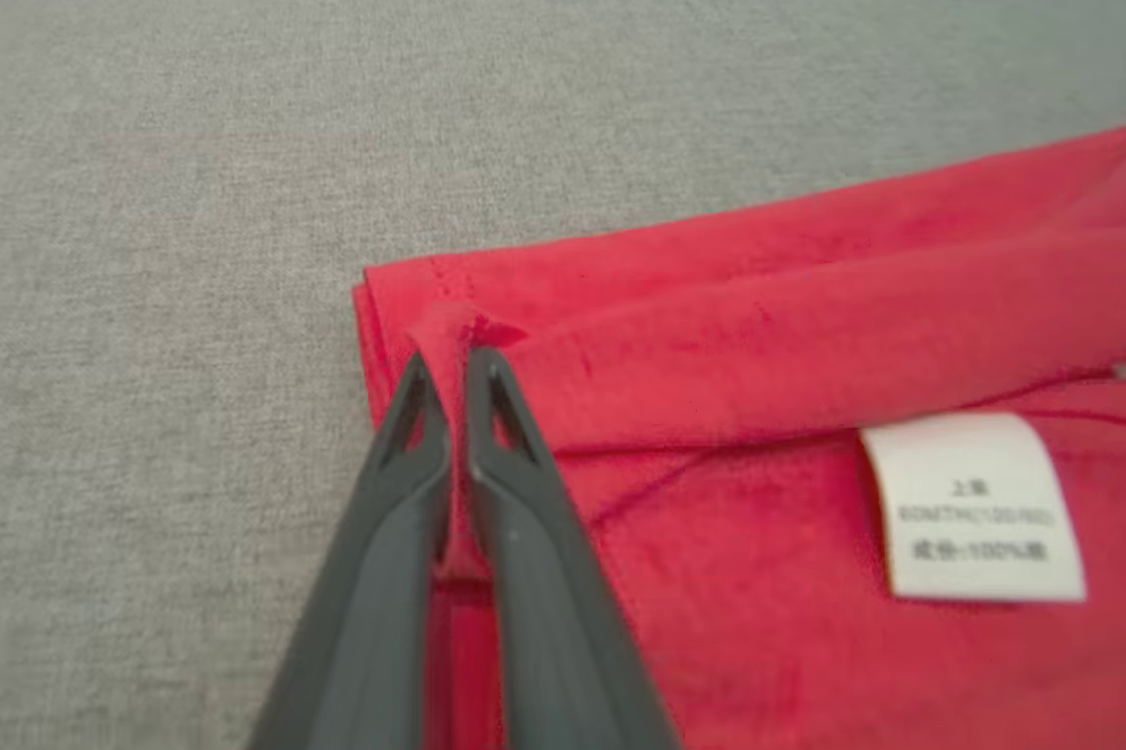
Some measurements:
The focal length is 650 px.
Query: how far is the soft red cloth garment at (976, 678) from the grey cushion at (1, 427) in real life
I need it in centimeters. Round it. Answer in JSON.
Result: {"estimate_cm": 17}
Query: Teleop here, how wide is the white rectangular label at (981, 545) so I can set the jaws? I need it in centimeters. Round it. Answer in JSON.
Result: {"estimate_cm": 3}
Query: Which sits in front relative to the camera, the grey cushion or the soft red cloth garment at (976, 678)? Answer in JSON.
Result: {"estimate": "soft red cloth garment"}
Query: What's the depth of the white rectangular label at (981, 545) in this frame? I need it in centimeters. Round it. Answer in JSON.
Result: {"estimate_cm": 9}
